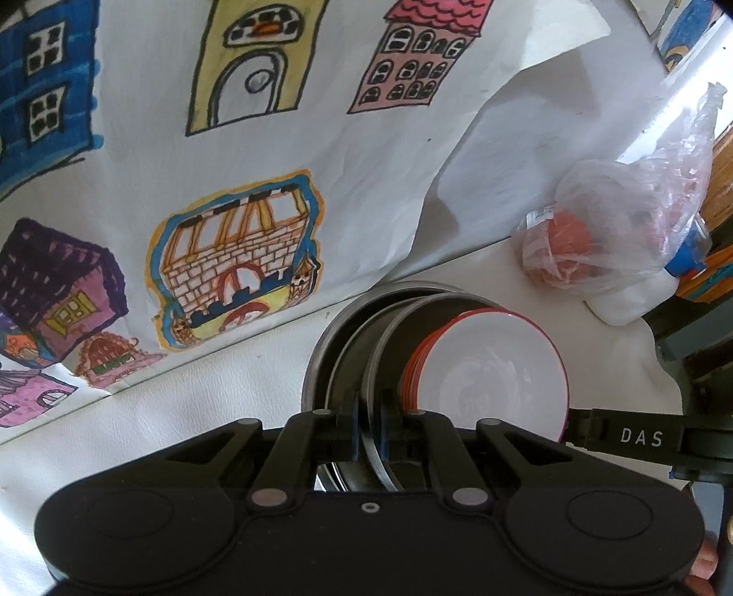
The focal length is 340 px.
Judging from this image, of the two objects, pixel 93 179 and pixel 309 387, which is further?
pixel 309 387

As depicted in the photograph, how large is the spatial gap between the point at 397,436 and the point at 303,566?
0.063 m

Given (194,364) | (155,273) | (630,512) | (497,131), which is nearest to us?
(630,512)

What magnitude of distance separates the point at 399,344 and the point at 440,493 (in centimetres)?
9.7

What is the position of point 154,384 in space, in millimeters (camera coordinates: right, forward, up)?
(-123, 167, -39)

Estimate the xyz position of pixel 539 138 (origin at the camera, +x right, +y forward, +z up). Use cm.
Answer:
(10.5, 17.2, 11.0)

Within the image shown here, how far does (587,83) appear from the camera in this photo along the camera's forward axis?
13.2 cm

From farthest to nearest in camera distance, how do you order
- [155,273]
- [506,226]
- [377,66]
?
[506,226]
[155,273]
[377,66]

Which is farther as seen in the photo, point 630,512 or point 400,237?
point 400,237

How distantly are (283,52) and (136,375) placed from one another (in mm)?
164

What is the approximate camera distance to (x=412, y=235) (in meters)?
0.190

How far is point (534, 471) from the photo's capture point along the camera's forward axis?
0.064m

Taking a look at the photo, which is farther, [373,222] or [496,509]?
[373,222]

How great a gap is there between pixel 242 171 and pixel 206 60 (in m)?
0.042

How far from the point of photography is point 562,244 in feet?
0.824

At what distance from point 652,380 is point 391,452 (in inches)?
15.45

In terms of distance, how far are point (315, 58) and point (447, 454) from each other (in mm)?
106

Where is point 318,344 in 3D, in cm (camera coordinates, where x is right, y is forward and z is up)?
(-2.7, 17.9, -1.5)

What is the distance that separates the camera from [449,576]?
4.0 cm

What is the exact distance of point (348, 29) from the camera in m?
0.064

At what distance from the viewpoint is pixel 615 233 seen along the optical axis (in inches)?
8.70

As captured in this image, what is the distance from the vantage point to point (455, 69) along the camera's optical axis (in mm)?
94

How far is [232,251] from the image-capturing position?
0.407 feet
